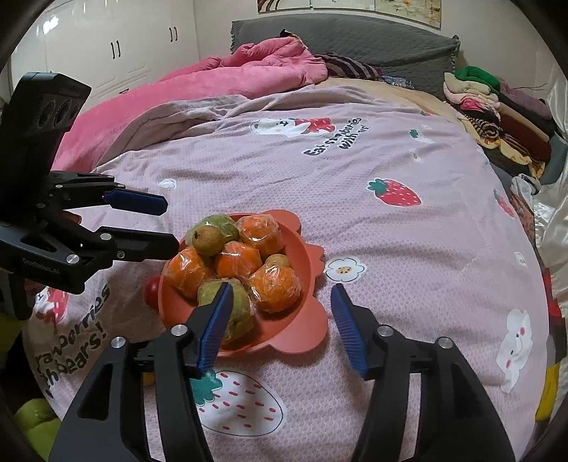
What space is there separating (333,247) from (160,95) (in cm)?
57.8

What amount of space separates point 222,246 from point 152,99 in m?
0.52

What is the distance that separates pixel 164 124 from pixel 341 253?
45.9cm

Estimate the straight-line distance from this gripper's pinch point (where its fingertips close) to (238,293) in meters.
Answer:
0.03

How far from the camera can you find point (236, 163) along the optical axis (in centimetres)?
30.4

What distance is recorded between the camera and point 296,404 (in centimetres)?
11.7

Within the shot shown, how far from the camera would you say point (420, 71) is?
1.09 meters

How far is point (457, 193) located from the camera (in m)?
0.26

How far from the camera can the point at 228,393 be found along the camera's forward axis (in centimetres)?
12.2

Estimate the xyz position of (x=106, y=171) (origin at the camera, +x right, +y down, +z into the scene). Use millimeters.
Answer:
(-359, -127, 325)

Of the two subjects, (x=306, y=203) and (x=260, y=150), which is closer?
(x=306, y=203)

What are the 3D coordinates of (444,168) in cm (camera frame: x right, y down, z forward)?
(30.7, -12.4, 31.1)

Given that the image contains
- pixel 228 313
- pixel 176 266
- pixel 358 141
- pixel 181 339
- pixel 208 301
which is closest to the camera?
pixel 181 339

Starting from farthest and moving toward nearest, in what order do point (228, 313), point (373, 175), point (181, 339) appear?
1. point (373, 175)
2. point (228, 313)
3. point (181, 339)

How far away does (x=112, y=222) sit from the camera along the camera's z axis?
0.25 metres

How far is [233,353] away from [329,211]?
0.565ft

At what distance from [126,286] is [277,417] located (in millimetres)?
189

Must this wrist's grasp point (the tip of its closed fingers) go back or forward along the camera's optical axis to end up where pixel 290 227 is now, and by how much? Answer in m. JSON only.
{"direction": "forward", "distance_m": 0.083}

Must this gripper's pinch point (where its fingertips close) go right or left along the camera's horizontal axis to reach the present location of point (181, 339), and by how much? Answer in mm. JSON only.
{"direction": "left", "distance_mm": 38}

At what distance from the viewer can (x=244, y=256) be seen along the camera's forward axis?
17.4 centimetres

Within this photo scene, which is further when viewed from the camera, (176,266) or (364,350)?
(176,266)

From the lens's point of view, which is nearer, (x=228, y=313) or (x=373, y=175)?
(x=228, y=313)

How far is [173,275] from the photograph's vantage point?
6.41 inches

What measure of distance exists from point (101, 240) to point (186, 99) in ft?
1.68

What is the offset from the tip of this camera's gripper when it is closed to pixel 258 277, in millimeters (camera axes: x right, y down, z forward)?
(-18, -4, 31)

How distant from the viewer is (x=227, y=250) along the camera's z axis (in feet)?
0.57

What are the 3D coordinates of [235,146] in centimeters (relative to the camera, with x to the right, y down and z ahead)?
(-7.8, -14.9, 34.6)
